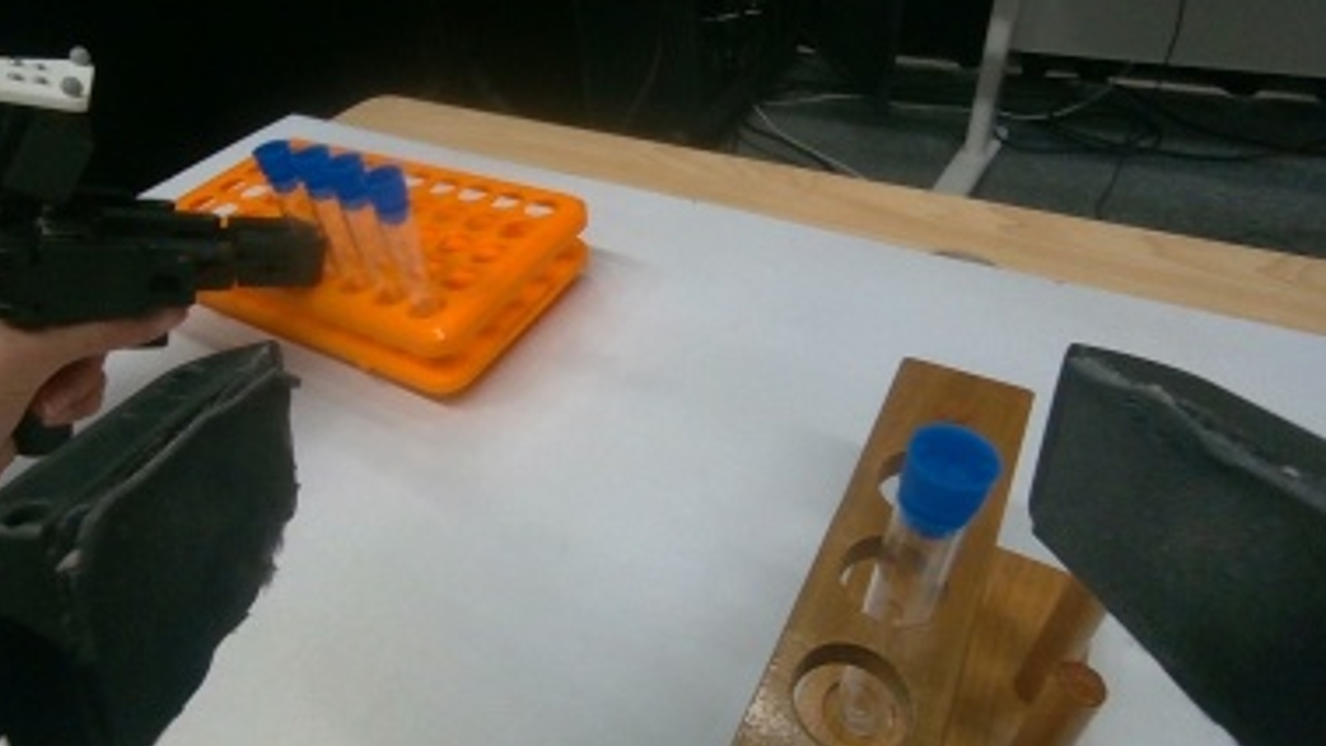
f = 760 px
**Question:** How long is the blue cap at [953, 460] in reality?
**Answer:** 2.2 cm

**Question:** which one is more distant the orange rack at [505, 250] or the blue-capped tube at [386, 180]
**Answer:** the orange rack

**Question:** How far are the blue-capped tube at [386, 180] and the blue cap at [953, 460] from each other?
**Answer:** 22.8 cm

